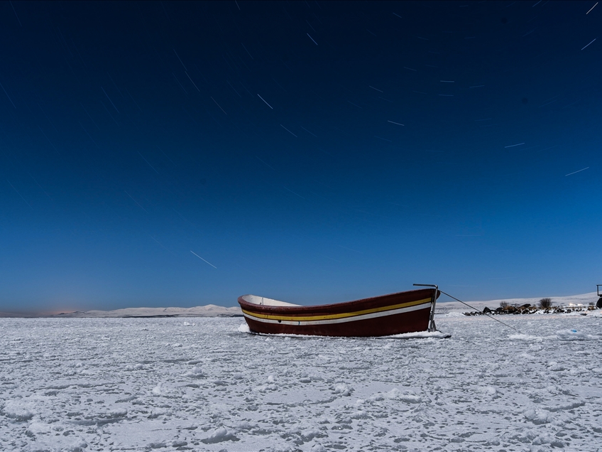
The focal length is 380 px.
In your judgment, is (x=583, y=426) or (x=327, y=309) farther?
(x=327, y=309)

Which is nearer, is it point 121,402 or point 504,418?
point 504,418

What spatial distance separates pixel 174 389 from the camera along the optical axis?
6319 mm

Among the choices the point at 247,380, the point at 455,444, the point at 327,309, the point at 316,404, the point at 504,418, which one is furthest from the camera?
the point at 327,309

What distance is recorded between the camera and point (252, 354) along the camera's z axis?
10553 mm

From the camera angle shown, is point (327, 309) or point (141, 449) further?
point (327, 309)

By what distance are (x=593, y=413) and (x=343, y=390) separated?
3234 mm

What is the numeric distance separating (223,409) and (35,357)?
348 inches

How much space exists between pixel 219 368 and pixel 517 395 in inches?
224

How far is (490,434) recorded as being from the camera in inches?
157

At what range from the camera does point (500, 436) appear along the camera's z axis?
394 cm

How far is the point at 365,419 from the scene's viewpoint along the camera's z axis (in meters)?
4.61

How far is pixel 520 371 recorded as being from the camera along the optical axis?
7.49 meters

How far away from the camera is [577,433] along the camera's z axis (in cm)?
400

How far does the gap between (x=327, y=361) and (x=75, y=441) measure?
5996 mm

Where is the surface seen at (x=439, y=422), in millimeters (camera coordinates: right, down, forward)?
(1598, 2281, 4431)

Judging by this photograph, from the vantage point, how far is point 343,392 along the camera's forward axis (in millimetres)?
5918

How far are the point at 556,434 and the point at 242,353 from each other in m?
8.32

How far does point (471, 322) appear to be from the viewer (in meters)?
30.4

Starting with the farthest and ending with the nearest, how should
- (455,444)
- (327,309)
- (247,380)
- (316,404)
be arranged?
(327,309), (247,380), (316,404), (455,444)

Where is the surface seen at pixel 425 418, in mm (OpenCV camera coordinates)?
(1488, 2310, 4572)

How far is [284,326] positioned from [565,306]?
5711 cm

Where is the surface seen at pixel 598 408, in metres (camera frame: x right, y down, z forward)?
(3.83, 2.35, 4.91)
